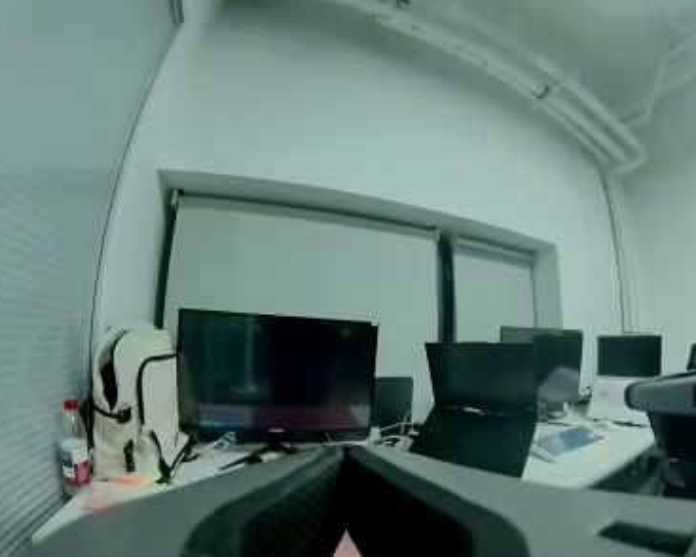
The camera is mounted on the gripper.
Query: Give me the range from the camera to pixel x=437, y=74.
Result: about 1662 mm
Query: If you stretched a string from pixel x=251, y=285 straight to pixel x=238, y=84, how long would it be?
Result: about 974 mm
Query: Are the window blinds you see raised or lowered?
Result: Lowered
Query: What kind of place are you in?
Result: It looks like an office with white walls.
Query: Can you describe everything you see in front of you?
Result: I see a white desk with a large dark monitor, an open black laptop and more screens further to the right. A white backpack with black trim and a bottle with a red cap are on the left. Behind them are windows with pale blinds pulled down, and white pipes run along the top of the wall.
Query: Where along the depth axis is the white backpack at x=131, y=404, counting from the camera?
Result: about 532 mm
Query: So how far is pixel x=251, y=175 from the white backpack at x=131, y=404?
Result: about 934 mm
